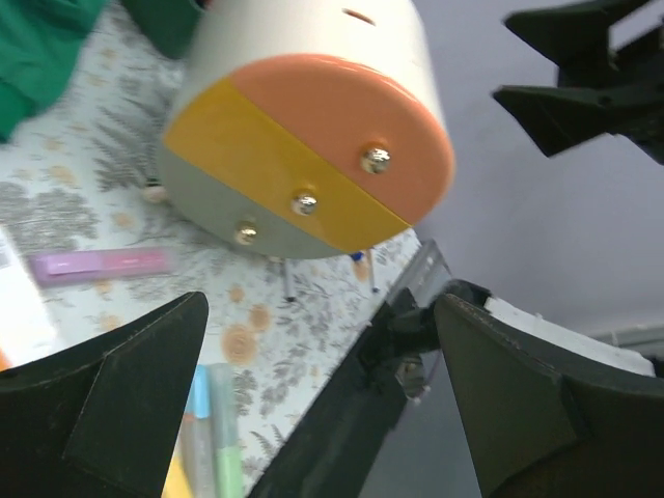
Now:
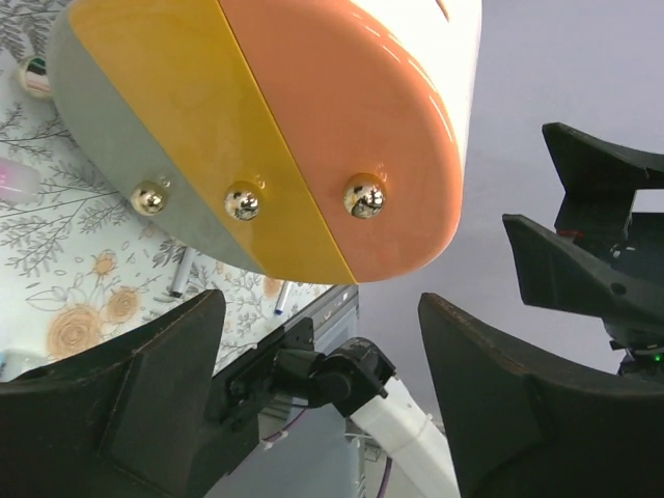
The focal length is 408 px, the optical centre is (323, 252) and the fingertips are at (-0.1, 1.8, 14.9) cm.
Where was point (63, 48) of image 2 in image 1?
[165, 161]
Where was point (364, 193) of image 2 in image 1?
[372, 155]
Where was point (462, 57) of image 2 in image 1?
[398, 41]
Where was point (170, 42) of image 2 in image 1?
[223, 127]
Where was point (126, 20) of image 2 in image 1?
[194, 128]
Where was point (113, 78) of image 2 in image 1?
[199, 165]
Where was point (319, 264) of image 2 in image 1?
[374, 222]
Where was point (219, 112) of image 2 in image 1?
[265, 153]
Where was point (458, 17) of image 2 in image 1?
[383, 20]
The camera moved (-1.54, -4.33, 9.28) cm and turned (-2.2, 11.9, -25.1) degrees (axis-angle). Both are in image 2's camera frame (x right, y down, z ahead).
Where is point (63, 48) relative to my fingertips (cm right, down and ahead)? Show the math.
Match in image 1: (165, 161)
Lens distortion: small
Corrected for the turn = (165, 161) rotated by (2.2, -11.9, 25.1) degrees = (124, 50)
Shift in x = 124 - 63 = 61 px
Pixels from centre = 124 - 323 = -199 px
Depth = (focal length × move right - pixels from centre × move ahead) / shift = (408 × (-1.54) - (-199) × 9.28) / 61 = (-628.32 - (-1846.72)) / 61 = 1218.4 / 61 = 20.0 cm
Right of the camera ≈ -12.9 cm
Down from the camera ≈ -10.2 cm
From the fingertips = (right, down, depth) - fingertips = (-12.9, -10.2, 20.0) - (-0.1, 1.8, 14.9) = (-12.8, -12.0, 5.1) cm
Would closing now pinch that exact spot? no
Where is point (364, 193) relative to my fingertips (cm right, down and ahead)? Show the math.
Match in image 1: (372, 155)
Lens distortion: small
Corrected for the turn = (372, 155) rotated by (2.2, -11.9, 25.1) degrees = (329, 152)
Shift in y = 152 - 193 = -41 px
Pixels from centre = 152 - 252 = -100 px
Depth = (focal length × move down - pixels from centre × move ahead) / shift = (408 × (-4.33) - (-100) × 9.28) / (-41) = (-1766.64 - (-928)) / (-41) = -838.64 / (-41) = 20.5 cm
Right of the camera = (x - centre x) × depth / focal length = (364 - 323) × 20.5 / 408 = 2.1 cm
Down from the camera = (y - centre y) × depth / focal length = (193 - 252) × 20.5 / 408 = -3.0 cm
From the fingertips = (right, down, depth) - fingertips = (2.1, -3.0, 20.5) - (-0.1, 1.8, 14.9) = (2.2, -4.8, 5.6) cm
Would closing now pinch that exact spot? no
